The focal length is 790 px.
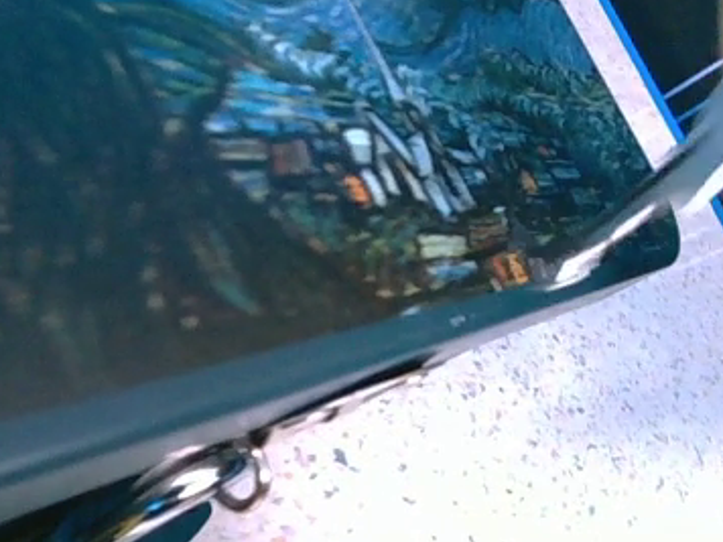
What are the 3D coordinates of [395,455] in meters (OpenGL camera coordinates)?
(0.007, -0.041, -0.176)

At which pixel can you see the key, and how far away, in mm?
(701, 147), 77 mm

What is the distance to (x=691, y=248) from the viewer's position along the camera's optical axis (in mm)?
424

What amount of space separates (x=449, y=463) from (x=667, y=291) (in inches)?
8.34

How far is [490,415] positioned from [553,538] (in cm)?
3.5

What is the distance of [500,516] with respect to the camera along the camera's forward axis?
0.635 feet

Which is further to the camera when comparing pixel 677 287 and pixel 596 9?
pixel 596 9

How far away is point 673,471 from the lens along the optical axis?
0.28m

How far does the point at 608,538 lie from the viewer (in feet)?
0.74

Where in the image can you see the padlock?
(155, 508)

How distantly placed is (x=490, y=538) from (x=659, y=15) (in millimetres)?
495

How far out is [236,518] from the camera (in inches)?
5.36

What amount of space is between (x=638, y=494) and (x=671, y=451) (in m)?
0.04

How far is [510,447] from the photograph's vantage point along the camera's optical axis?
212mm

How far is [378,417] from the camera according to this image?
17.8 centimetres

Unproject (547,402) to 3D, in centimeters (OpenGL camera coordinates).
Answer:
(5.4, -3.9, -23.7)

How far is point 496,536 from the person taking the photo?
189 millimetres

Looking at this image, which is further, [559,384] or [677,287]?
[677,287]
